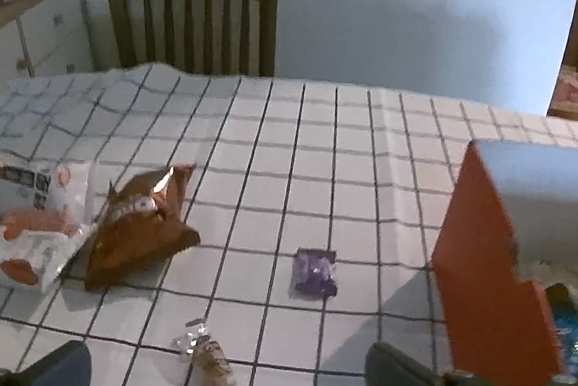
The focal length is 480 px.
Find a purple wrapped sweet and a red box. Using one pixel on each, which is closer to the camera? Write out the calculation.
Purple wrapped sweet: at (315, 274), depth ≈ 32.5 cm
Red box: at (490, 268), depth ≈ 23.2 cm
Comparison: 23.2 < 32.5
Closer to the camera: red box
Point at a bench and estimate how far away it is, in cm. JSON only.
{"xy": [305, 134], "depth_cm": 46.3}
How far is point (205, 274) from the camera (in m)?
0.340
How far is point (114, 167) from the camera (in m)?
0.440
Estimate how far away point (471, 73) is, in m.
1.071
